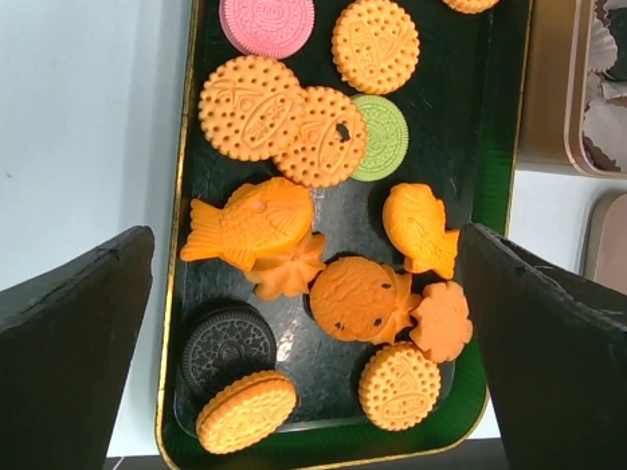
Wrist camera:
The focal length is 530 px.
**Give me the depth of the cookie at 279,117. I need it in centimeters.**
Depth: 23.6 cm.

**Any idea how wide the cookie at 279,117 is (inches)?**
Somewhere near 1.8 in.

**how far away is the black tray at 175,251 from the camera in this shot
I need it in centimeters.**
Depth: 22.5 cm.

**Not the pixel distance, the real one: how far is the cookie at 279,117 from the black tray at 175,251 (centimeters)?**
About 7.4 cm.

